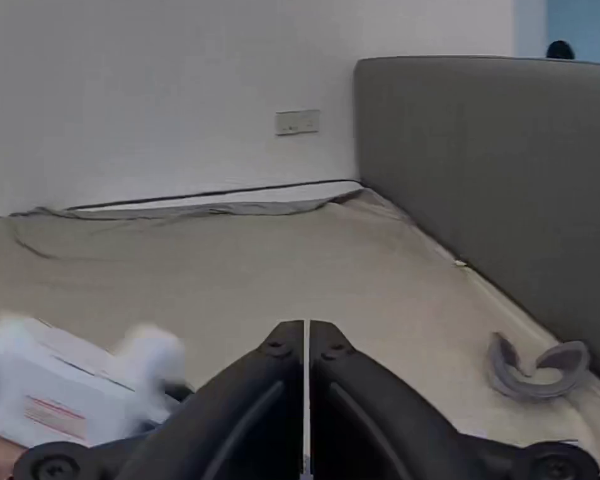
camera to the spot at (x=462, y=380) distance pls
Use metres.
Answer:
around 0.546 metres
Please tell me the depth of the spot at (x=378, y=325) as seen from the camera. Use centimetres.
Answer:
around 69.8 centimetres
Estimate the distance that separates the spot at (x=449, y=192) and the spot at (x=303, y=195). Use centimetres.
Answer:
around 63.0 centimetres
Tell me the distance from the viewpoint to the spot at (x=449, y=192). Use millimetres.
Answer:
around 846 millimetres
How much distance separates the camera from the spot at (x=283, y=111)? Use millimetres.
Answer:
around 1331 millimetres
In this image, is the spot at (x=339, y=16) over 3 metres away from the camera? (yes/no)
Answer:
no
